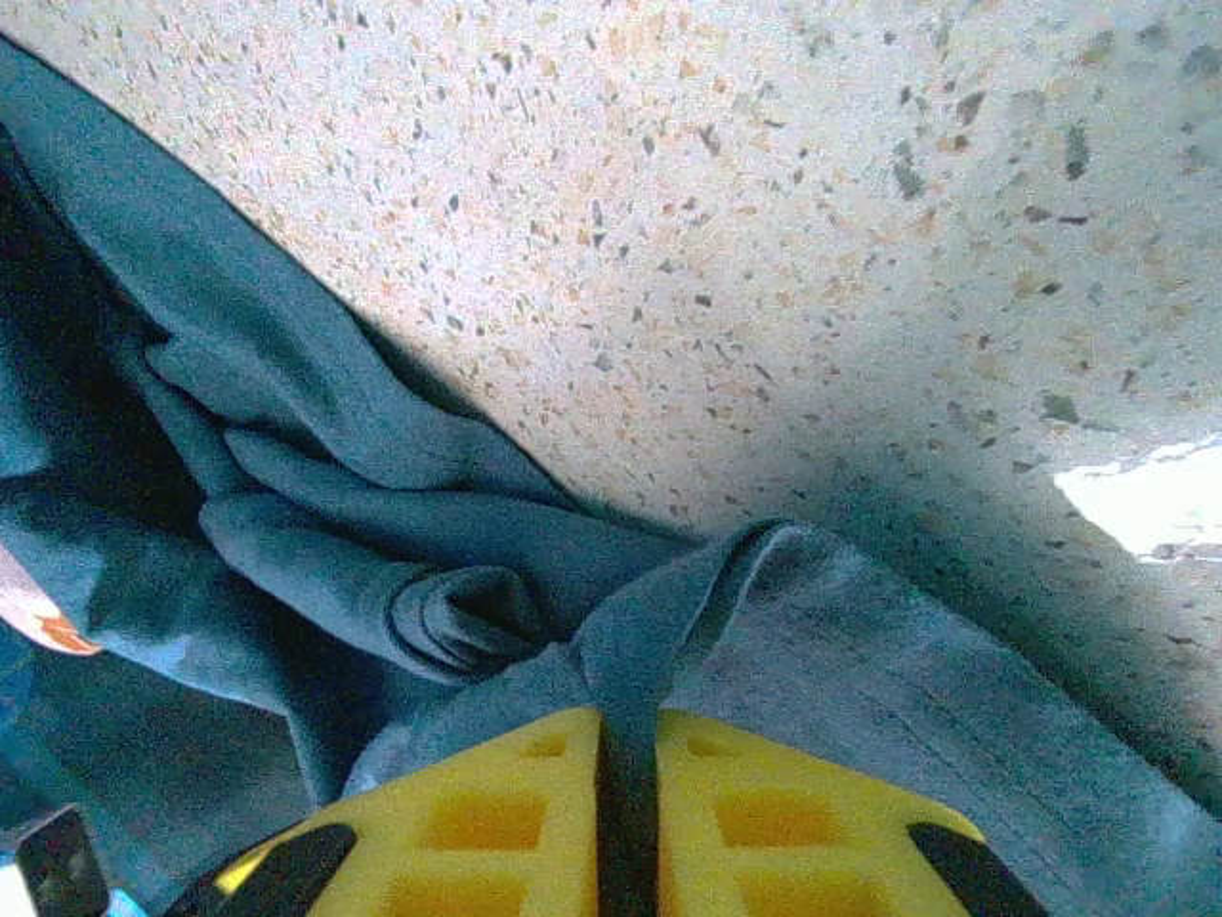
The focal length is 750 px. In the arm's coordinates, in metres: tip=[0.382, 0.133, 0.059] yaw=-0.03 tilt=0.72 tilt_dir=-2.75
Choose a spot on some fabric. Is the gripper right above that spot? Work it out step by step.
Fabric: at (249, 514)
Spot straight below the gripper: (769, 572)
Offset right in the image ≈ -0.153 m
Offset up in the image ≈ -0.068 m (measured parallel to the ground, though from here the point appears above the landing spot)
Image right, in the arm's axes = (cos(yaw), sin(yaw)) = (cos(-0.03), sin(-0.03)) = (1.000, -0.030)
Image up, in the arm's axes = (-sin(yaw), cos(yaw)) = (0.030, 1.000)
Move = offset right × image right + offset up × image up = -0.153 × (1.000, -0.030) + (-0.068) × (0.030, 1.000) = (-0.155, -0.063) m
Goal = tip + move = (0.382, 0.133) + (-0.155, -0.063) = (0.227, 0.070) m
Distance to move = √((-0.155)² + (-0.063)²) = 0.167 m
Lined up (within 0.02 m)? 0.167 ≥ 0.02, so no
